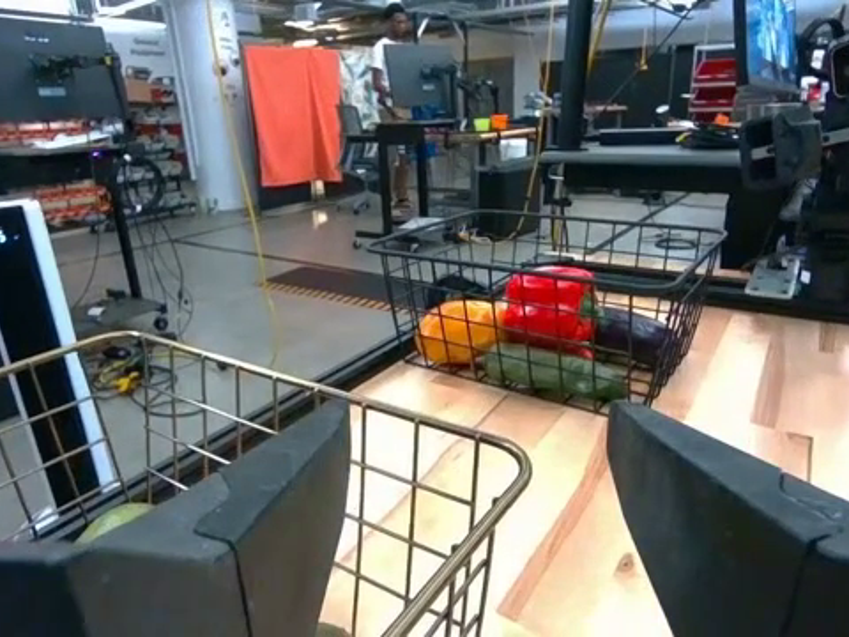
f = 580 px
I need to know whether the red pepper at (x=549, y=324) is less than 1 m from the hand's fingertips. Return JSON.
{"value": true}
